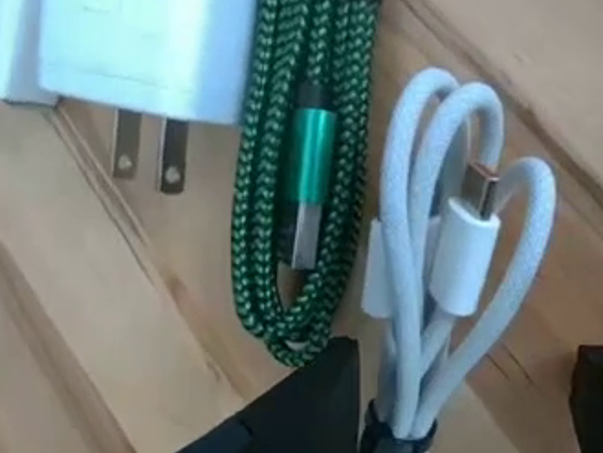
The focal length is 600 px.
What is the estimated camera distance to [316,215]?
0.110 metres

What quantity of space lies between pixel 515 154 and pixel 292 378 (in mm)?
54

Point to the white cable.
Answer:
(444,276)

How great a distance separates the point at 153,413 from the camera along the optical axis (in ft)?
0.507

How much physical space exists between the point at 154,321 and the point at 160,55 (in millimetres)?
68

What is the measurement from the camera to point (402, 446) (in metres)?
0.100

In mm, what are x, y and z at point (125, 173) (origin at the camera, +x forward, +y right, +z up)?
(145, -38, 12)

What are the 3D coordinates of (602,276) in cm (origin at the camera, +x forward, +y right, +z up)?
(9.5, 5.2, -0.8)

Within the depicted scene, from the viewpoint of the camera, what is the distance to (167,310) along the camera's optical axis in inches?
5.85

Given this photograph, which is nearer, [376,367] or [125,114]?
[376,367]

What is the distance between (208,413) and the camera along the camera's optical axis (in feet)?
0.476

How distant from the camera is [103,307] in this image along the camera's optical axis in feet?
0.523

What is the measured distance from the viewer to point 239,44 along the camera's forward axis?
11.4 centimetres

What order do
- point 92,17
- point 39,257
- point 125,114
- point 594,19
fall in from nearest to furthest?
point 594,19
point 92,17
point 125,114
point 39,257

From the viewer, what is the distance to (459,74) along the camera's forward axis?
0.106 metres

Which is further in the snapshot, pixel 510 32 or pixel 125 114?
pixel 125 114

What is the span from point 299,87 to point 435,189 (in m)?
0.033
